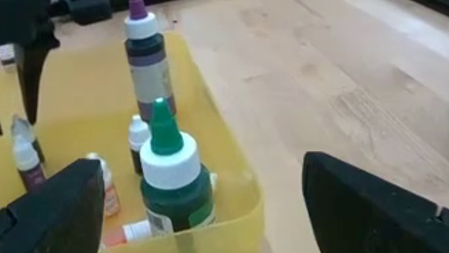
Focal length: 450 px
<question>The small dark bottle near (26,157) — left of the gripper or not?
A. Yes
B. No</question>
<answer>A</answer>
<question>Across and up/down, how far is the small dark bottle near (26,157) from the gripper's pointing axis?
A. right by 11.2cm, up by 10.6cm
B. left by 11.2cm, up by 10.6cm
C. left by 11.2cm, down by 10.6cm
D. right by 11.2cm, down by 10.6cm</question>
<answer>C</answer>
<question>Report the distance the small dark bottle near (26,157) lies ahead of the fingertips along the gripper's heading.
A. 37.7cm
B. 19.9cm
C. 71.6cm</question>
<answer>B</answer>
